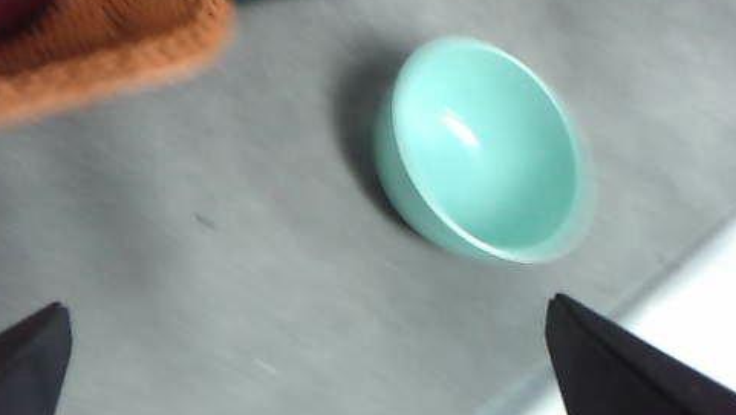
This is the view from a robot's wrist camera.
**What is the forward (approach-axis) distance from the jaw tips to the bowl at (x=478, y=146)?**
29.4 cm

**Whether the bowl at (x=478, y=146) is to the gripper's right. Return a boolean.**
true

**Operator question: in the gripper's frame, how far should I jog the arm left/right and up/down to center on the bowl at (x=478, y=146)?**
right 10.1 cm / down 7.5 cm

